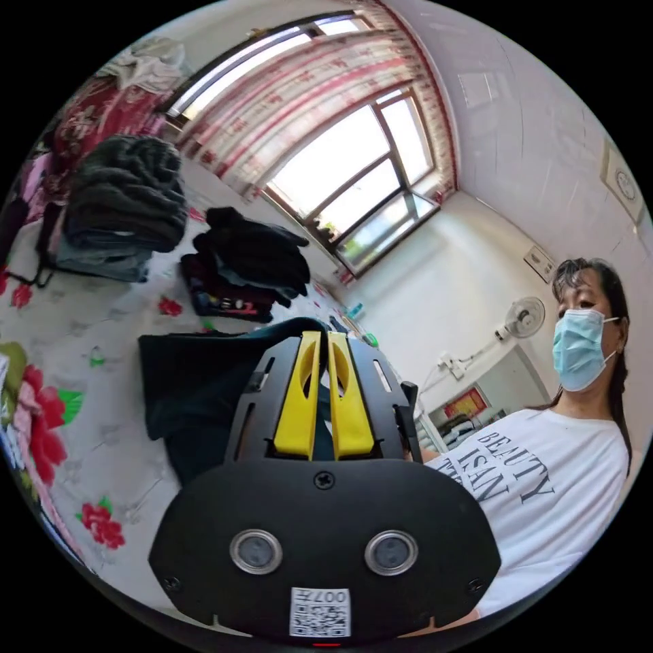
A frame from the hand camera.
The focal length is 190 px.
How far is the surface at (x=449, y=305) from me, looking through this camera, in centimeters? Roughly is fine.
205 cm

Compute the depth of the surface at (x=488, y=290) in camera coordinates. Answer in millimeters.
1794 mm

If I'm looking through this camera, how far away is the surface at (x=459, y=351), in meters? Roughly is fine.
1.94 m

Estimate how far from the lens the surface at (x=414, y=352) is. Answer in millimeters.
2234 mm

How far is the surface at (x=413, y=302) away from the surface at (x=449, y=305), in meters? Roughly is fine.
0.47 m

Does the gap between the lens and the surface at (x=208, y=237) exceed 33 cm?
Yes

